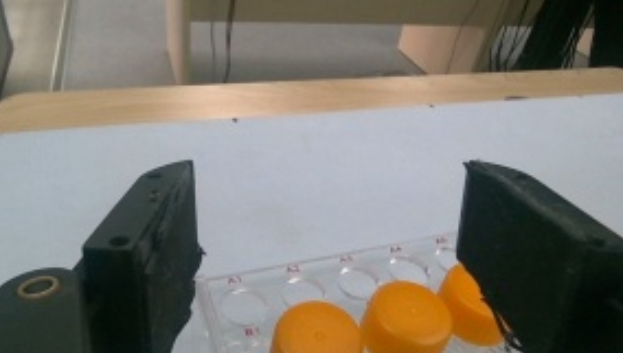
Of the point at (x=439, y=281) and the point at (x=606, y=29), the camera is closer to the point at (x=439, y=281).
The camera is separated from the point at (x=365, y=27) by 2632 mm.
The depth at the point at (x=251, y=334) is 163 mm.
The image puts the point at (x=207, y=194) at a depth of 326 mm.
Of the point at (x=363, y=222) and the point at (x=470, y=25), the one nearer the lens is the point at (x=363, y=222).
